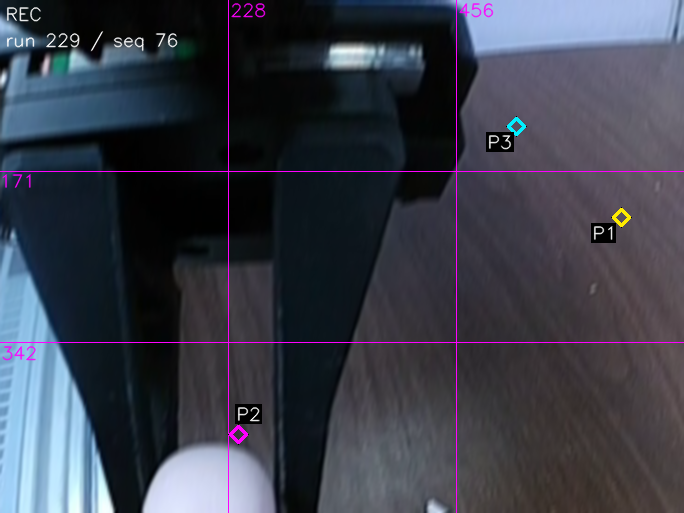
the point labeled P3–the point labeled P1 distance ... 0.144 m
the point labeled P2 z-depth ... 0.335 m
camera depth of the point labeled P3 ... 0.562 m
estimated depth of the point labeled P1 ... 0.463 m
